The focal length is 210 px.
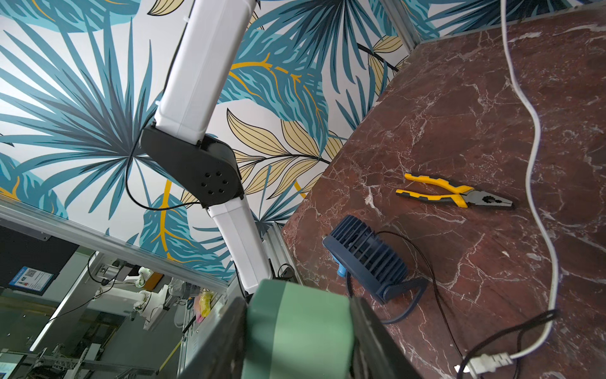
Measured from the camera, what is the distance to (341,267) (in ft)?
1.47

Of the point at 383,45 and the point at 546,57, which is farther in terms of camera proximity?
the point at 383,45

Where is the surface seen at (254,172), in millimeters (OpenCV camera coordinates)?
(-138, -40, 686)

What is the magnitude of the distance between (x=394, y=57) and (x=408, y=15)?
10.4 centimetres

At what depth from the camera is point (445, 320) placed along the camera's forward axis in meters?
0.30

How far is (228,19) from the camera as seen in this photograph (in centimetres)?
23.3

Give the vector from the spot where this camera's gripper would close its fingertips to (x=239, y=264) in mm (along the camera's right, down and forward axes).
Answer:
(-106, 80, 286)

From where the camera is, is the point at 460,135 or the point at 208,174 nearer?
the point at 208,174

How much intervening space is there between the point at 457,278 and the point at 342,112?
54.5cm

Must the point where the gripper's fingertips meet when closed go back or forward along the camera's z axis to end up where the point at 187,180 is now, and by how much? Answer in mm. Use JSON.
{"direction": "forward", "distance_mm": 178}

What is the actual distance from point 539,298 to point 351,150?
0.47m

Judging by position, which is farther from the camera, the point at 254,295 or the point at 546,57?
the point at 546,57

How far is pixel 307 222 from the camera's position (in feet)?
2.08

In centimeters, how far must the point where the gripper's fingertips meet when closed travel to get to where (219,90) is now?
24.8

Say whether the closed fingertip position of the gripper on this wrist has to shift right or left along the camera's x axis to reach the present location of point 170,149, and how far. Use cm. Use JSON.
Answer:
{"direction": "left", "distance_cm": 15.2}

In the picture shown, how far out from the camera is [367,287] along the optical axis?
0.29 meters

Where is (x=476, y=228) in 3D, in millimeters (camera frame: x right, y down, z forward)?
(275, 60, 326)

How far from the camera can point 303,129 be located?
27.15 inches

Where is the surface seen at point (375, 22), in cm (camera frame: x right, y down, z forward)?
(23.6, -46.5, 64.9)

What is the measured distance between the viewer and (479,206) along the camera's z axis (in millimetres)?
336

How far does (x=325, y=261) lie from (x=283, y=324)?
45.2cm

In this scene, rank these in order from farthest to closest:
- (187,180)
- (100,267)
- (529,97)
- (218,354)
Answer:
(100,267)
(529,97)
(187,180)
(218,354)

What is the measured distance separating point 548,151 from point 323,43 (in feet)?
1.78

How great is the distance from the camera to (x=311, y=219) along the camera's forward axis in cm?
62.9

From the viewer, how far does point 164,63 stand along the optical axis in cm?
50.9

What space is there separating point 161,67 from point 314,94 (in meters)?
0.41

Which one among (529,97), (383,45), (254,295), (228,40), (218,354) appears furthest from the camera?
(383,45)
